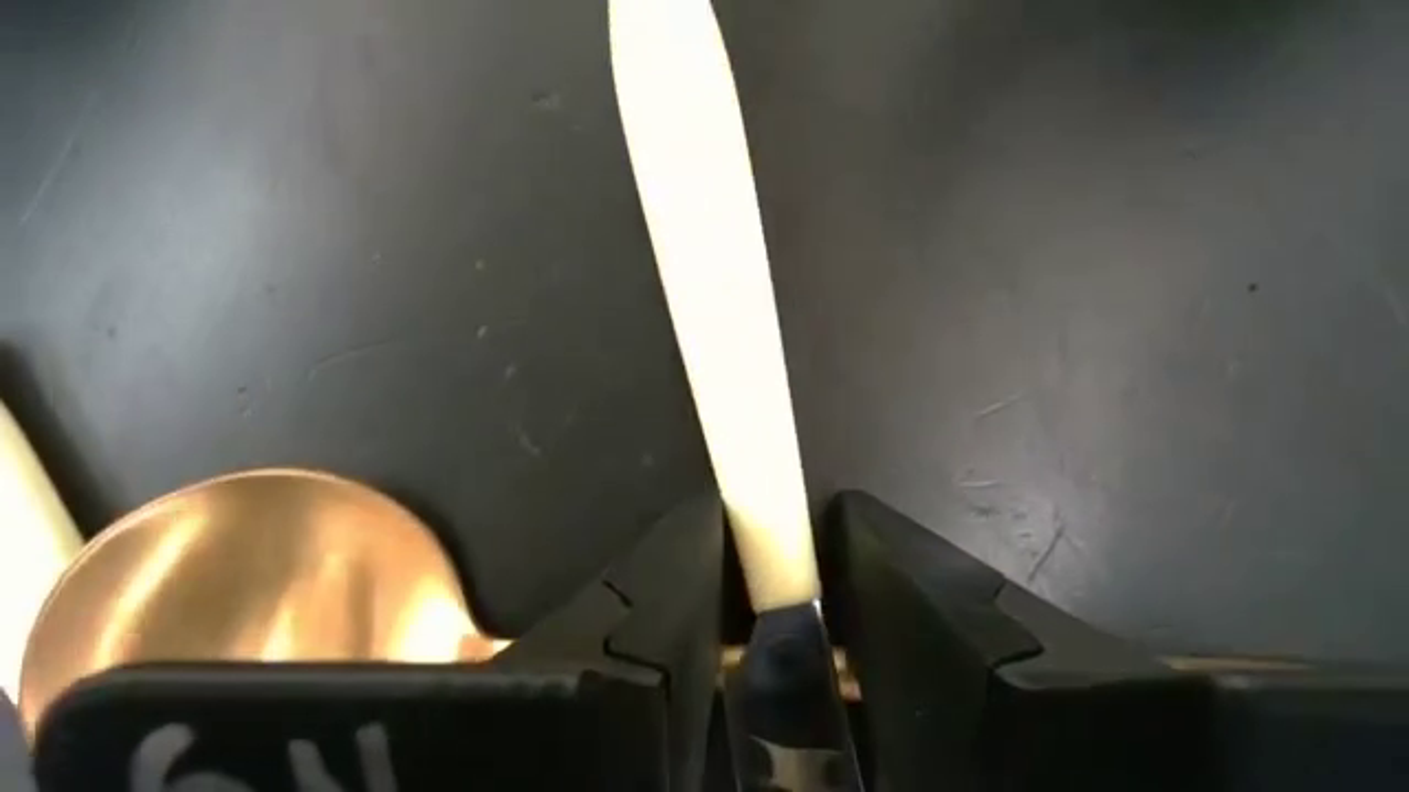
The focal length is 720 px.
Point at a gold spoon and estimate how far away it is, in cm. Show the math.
Pixel: (243, 575)
Opposite edges: (33, 622), (445, 550)
Apparent span = sqrt((445 - 33)^2 + (622 - 550)^2) = 418 px
Physical span ≈ 6.1 cm
Depth = focal length * physical span / apparent span = 720 * 6.1 / 418 = 10.5 cm
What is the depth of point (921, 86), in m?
0.12
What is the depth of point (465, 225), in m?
0.12
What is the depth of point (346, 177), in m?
0.12
